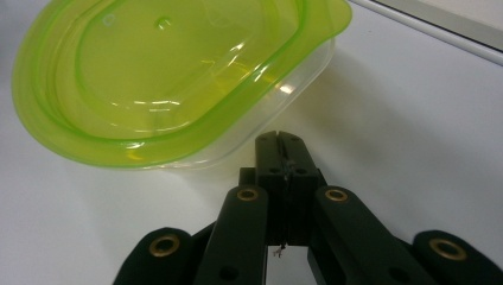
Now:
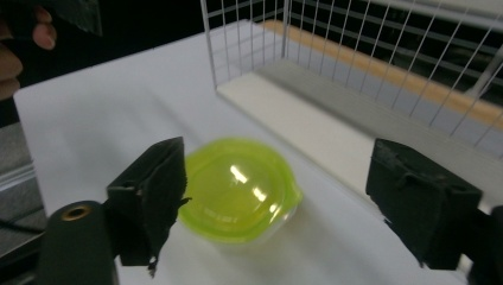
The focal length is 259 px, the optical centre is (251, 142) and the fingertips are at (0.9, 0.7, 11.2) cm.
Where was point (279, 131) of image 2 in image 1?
out of view
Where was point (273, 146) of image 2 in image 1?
out of view
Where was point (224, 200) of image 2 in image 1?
[153, 65]
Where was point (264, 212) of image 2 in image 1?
[235, 77]
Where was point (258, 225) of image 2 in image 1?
[219, 107]
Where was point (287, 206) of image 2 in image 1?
[295, 55]
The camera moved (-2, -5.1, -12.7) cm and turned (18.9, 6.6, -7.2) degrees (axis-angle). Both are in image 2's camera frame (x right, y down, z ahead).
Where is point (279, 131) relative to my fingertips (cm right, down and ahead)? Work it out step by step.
In image 1: out of view, so can't triangulate
Depth by eye ≈ 33.8 cm
Right of the camera = (x - centre x) × depth / focal length = (279 - 251) × 33.8 / 259 = 3.7 cm
Down from the camera = (y - centre y) × depth / focal length = (131 - 142) × 33.8 / 259 = -1.4 cm
Offset = (right, down, depth) - fingertips = (3.7, -1.4, 33.8) - (0.9, 0.7, 11.2) = (2.8, -2.1, 22.6) cm
Between the fingers? no
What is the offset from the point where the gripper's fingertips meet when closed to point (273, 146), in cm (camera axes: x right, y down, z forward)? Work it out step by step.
In image 1: out of view, so can't triangulate
Depth by eye ≈ 33.6 cm
Right of the camera = (x - centre x) × depth / focal length = (273 - 251) × 33.6 / 259 = 2.9 cm
Down from the camera = (y - centre y) × depth / focal length = (146 - 142) × 33.6 / 259 = 0.5 cm
Offset = (right, down, depth) - fingertips = (2.9, 0.5, 33.6) - (0.9, 0.7, 11.2) = (2.0, -0.2, 22.4) cm
Between the fingers? no
